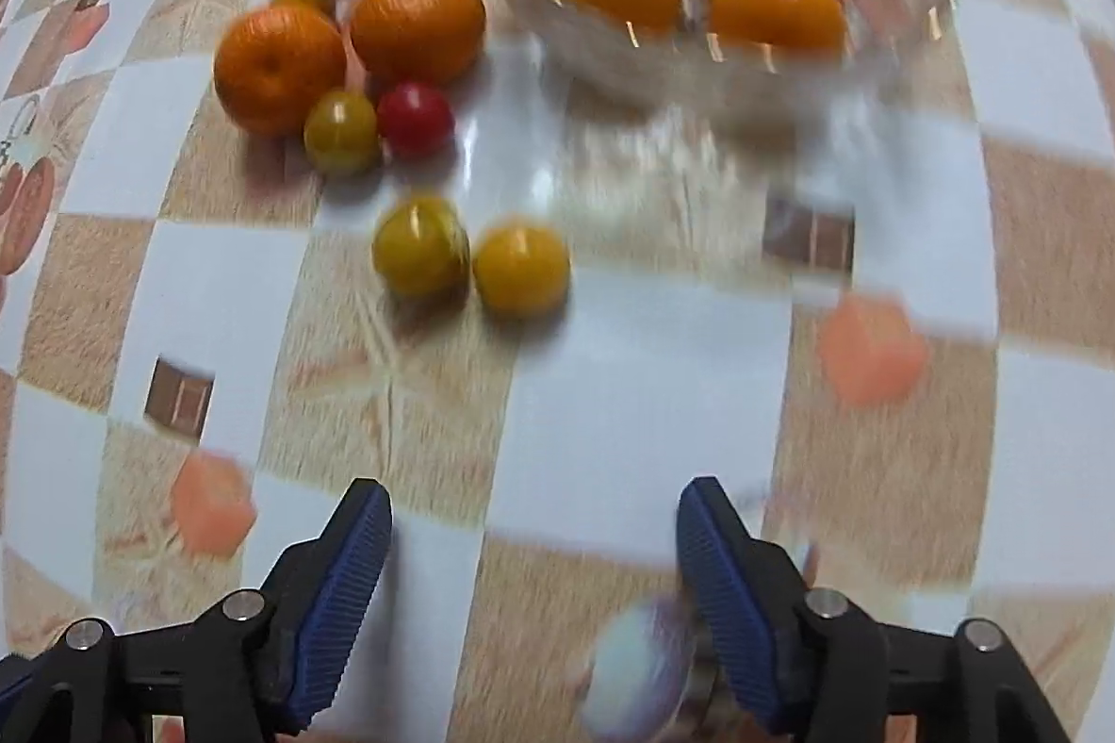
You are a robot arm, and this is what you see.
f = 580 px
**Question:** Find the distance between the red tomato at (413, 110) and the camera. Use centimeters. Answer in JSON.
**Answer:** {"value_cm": 13.2}

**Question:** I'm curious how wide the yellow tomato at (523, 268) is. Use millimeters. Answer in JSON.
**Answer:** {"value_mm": 20}

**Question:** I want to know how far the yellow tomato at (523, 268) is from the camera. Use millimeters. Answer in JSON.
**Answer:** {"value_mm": 120}

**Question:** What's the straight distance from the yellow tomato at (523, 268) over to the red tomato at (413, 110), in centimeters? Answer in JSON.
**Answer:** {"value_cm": 5.1}

